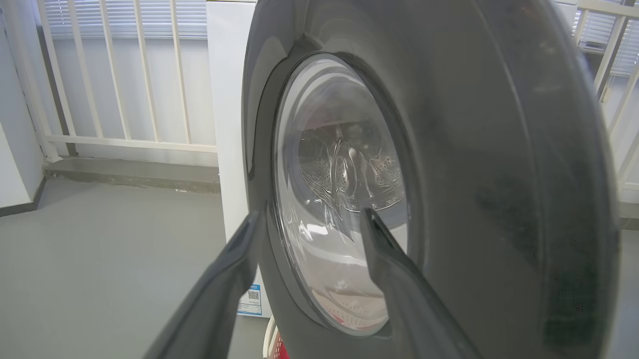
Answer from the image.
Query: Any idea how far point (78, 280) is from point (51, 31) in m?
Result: 1.218 metres.
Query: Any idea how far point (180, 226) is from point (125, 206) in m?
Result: 0.345 metres.
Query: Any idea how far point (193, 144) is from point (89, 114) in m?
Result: 0.571 metres.
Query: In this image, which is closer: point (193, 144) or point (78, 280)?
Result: Point (78, 280).
